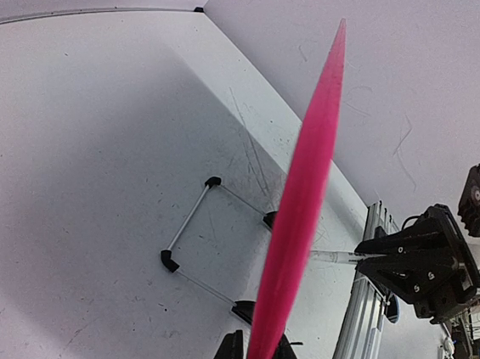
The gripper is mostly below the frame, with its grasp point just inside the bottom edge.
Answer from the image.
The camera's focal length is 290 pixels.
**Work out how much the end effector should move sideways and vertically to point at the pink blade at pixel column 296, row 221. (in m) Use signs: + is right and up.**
[+0.005, +0.066]

